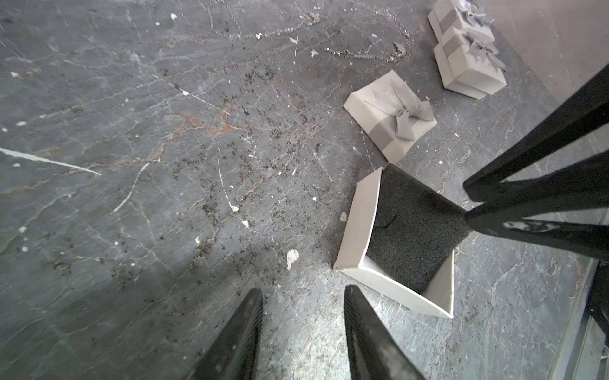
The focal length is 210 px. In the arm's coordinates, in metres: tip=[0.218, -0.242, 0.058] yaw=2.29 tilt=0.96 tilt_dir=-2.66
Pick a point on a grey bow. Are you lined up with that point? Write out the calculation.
Grey bow: at (406, 126)
Spot straight below the gripper: (280, 298)
Error right in the picture ~ 0.105 m
Error up in the picture ~ 0.130 m
Picture right, in the arm's axes = (cos(yaw), sin(yaw)) = (cos(2.29), sin(2.29)) = (-0.659, 0.752)
Picture up, in the arm's axes = (-sin(yaw), cos(yaw)) = (-0.752, -0.659)
Move = error right * picture right + error up * picture up = 0.105 * (-0.659, 0.752) + 0.130 * (-0.752, -0.659) = (-0.167, -0.007) m
New position = tip + move = (0.218, -0.242) + (-0.167, -0.007) = (0.051, -0.249) m
Distance to move = sqrt((-0.167)**2 + (-0.007)**2) = 0.167 m
Lined up (within 0.02 m)? 0.167 >= 0.02, so no
